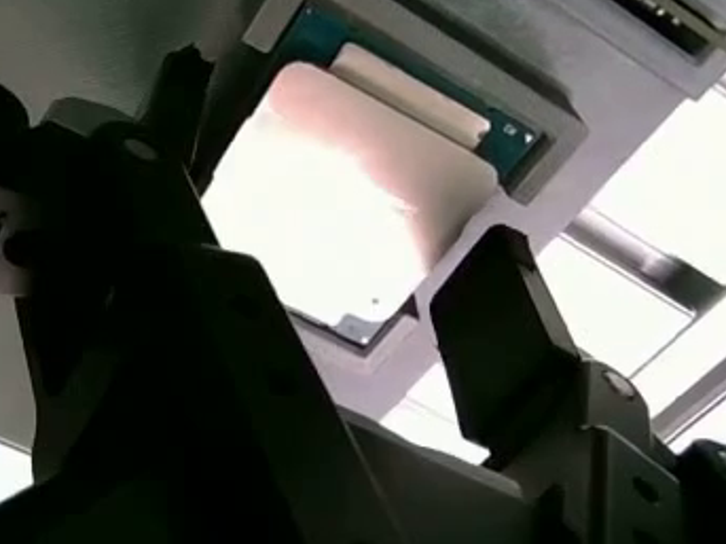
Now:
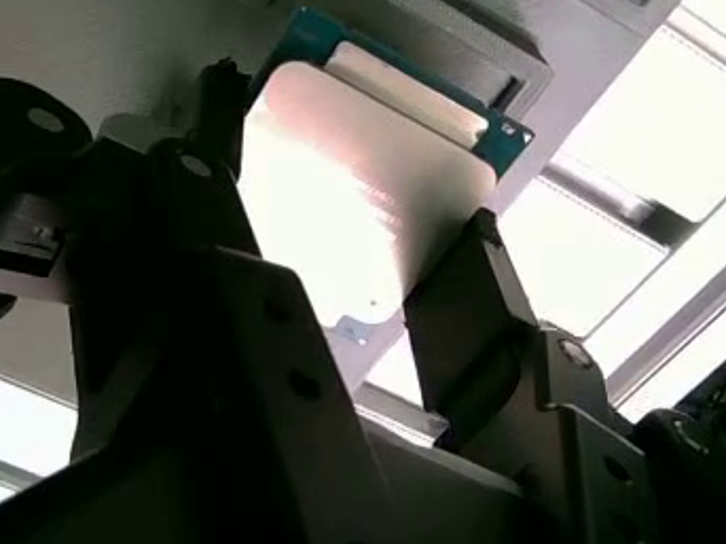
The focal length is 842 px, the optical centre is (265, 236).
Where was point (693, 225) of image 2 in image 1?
[723, 288]
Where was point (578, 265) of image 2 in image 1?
[597, 326]
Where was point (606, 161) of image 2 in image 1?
[632, 216]
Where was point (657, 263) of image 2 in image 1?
[681, 327]
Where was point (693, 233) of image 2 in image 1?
[723, 297]
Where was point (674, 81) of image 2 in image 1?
[713, 136]
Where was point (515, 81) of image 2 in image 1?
[545, 137]
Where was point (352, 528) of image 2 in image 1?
on the gripper
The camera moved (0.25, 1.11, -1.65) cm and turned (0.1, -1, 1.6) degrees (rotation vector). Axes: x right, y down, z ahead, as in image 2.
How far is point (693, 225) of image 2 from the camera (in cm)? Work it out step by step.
Same point in image 1: (723, 288)
Lens distortion: small
With the camera's turn undone = (723, 288) rotated by (-0.1, 1, -1.6) degrees = (744, 277)
Shift in y = 277 - 225 = 52 px
Pixels from centre = 277 - 236 = 41 px
Depth = (focal length * move down - pixels from centre * move ahead) / shift = (842 * 1.11 - 41 * (-1.65)) / 52 = (934.62 - (-67.65)) / 52 = 1002.27 / 52 = 19.3 cm
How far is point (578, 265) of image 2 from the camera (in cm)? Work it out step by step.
Same point in image 1: (597, 326)
Lens distortion: small
With the camera's turn undone = (597, 326) rotated by (-0.1, 1, -1.6) degrees = (617, 319)
Shift in y = 319 - 265 = 54 px
Pixels from centre = 319 - 236 = 83 px
Depth = (focal length * move down - pixels from centre * move ahead) / shift = (842 * 1.11 - 83 * (-1.65)) / 54 = (934.62 - (-136.95)) / 54 = 1071.57 / 54 = 19.8 cm
